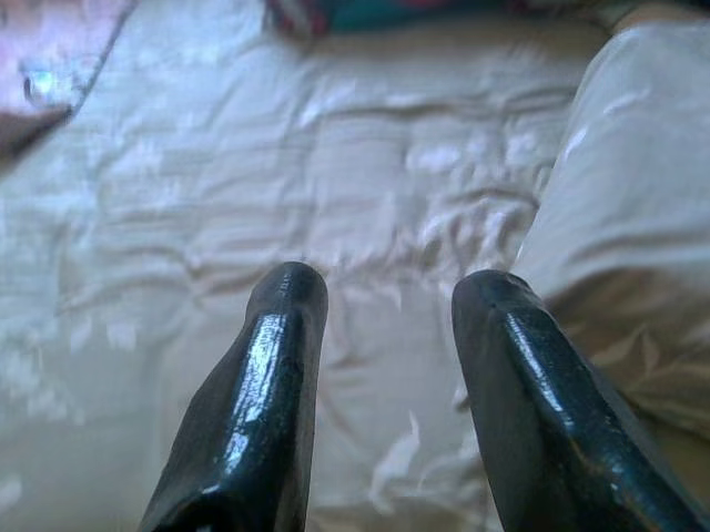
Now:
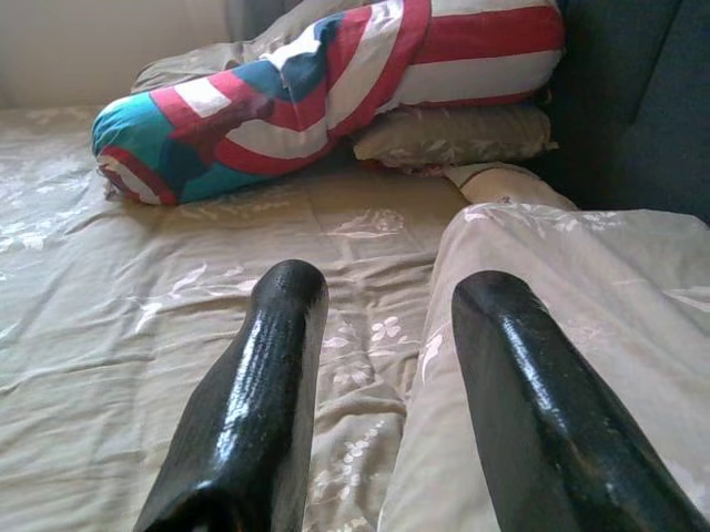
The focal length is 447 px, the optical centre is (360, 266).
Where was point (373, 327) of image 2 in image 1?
[509, 142]
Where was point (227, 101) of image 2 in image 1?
out of view
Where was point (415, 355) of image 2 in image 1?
[549, 164]
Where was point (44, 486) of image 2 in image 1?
[248, 214]
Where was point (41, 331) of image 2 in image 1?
[227, 121]
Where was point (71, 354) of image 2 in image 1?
[252, 137]
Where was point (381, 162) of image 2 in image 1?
[525, 4]
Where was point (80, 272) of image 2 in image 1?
[249, 82]
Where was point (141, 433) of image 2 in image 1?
[314, 192]
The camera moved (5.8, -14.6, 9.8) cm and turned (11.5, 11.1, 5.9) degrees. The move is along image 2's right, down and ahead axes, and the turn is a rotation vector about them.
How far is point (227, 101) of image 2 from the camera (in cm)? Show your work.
Same point in image 1: out of view, so can't triangulate
Depth by eye ~ 76.8 cm
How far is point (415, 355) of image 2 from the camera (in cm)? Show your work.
Same point in image 1: (549, 164)
Lens distortion: small
Corrected for the turn = (549, 164) rotated by (-11.5, -11.1, -5.9) degrees = (444, 246)
Shift in y = 246 - 355 = -109 px
Pixels from centre = 246 - 266 = -20 px
Depth = (focal length * move down - pixels from centre * move ahead) / shift = (447 * (-14.6) - (-20) * 9.8) / (-109) = (-6526.2 - (-196)) / (-109) = -6330.2 / (-109) = 58.1 cm
